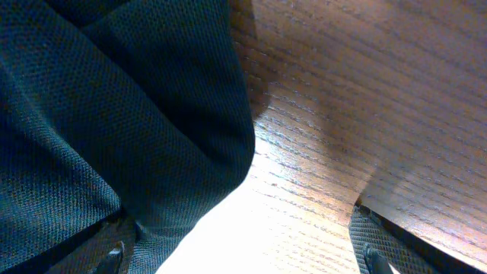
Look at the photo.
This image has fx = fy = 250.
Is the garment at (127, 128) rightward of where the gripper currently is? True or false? false
